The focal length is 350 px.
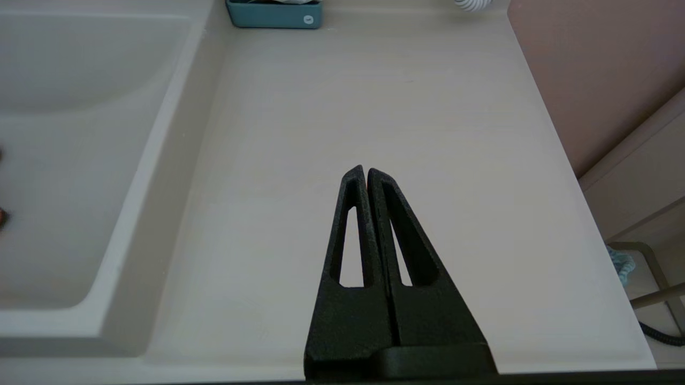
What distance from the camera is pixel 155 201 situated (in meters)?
0.27

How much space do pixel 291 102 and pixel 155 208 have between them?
194 mm

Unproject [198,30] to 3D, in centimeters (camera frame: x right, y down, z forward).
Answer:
(-14.7, -16.5, 34.5)

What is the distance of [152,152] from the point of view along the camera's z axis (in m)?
0.27

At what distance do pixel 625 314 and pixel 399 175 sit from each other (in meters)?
0.22

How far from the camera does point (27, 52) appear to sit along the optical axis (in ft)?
1.42

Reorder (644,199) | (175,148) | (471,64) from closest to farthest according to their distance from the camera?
(175,148), (471,64), (644,199)

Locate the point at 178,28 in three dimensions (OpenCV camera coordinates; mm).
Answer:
(-197, -197, 406)

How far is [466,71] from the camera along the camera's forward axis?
1.403ft

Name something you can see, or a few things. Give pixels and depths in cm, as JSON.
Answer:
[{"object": "beige counter", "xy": [401, 106], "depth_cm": 39.5}]

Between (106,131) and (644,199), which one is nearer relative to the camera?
(106,131)

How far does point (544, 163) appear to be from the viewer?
0.35 m

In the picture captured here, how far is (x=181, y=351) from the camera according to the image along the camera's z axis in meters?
0.26

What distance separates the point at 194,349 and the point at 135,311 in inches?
2.02

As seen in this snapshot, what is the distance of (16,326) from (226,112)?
0.26m

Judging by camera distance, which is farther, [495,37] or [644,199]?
[644,199]

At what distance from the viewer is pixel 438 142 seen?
36.7 cm

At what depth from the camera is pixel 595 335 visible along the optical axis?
26.7 centimetres
